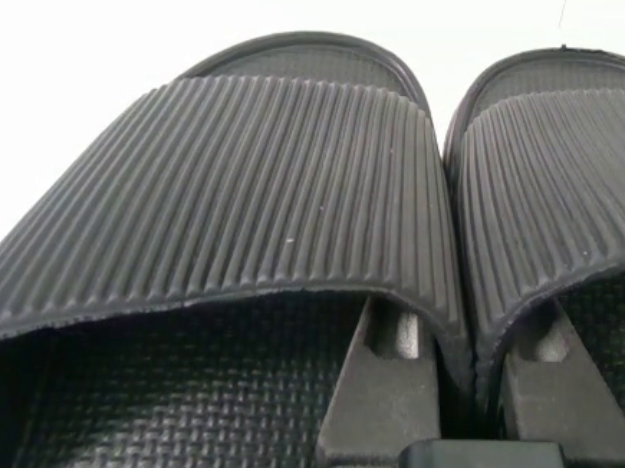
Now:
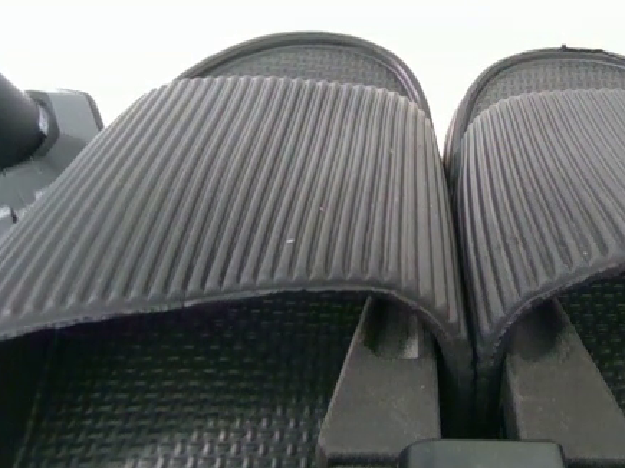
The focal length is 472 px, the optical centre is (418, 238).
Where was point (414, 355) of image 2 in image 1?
moved
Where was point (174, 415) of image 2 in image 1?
moved
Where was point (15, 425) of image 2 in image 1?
on the gripper
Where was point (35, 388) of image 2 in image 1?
on the gripper
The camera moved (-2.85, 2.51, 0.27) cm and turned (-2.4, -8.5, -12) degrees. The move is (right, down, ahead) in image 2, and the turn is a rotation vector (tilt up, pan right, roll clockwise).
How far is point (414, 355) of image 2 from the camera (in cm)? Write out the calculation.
Match in image 1: it moved, so can't triangulate
Depth by eye ≈ 6.3 cm
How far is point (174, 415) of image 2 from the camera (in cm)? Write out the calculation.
Match in image 1: it moved, so can't triangulate
Depth by eye ≈ 8.4 cm
